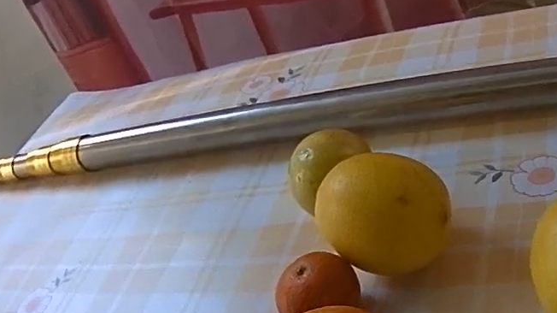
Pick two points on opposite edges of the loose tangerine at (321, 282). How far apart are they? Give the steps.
Real size ≈ 3.7 cm
Opposite edges: (274, 293), (356, 275)
Size in the image = √((356 - 274)² + (293 - 275)²) = 84 px
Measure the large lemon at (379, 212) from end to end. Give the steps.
Real size ≈ 6.0 cm
Opposite edges: (315, 200), (450, 227)
Size in the image = √((450 - 315)² + (227 - 200)²) = 138 px
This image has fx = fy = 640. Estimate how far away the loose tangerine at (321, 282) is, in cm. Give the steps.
Distance = focal length × real size / size in the image = 640 × 3.7 / 84 = 28.2 cm
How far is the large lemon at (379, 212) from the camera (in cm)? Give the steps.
Distance = focal length × real size / size in the image = 640 × 6.0 / 138 = 27.8 cm
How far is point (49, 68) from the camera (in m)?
1.268
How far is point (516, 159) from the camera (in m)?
0.322
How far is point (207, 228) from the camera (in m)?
0.377
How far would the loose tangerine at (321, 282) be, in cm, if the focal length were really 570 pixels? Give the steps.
Distance = focal length × real size / size in the image = 570 × 3.7 / 84 = 25.1 cm
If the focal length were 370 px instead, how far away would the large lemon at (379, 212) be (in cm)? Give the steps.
Distance = focal length × real size / size in the image = 370 × 6.0 / 138 = 16.1 cm
